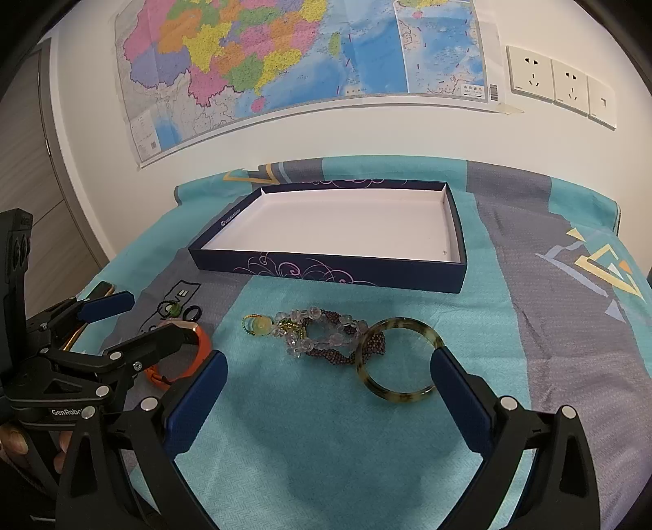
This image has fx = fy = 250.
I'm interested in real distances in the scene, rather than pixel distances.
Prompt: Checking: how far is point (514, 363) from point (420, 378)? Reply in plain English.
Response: Measured in 3D, the distance from point (514, 363) to point (420, 378) is 2.8 inches.

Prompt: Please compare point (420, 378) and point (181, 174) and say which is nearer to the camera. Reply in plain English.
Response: Of the two, point (420, 378) and point (181, 174), the one nearest the camera is point (420, 378).

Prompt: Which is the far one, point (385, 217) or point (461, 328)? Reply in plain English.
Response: Between point (385, 217) and point (461, 328), the greater distance from the camera belongs to point (385, 217).

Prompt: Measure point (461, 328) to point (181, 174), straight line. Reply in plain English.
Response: The estimated distance from point (181, 174) to point (461, 328) is 28.0 inches.

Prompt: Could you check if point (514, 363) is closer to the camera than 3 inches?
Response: no

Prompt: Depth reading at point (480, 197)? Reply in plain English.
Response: Point (480, 197) has a depth from the camera of 11.7 inches.

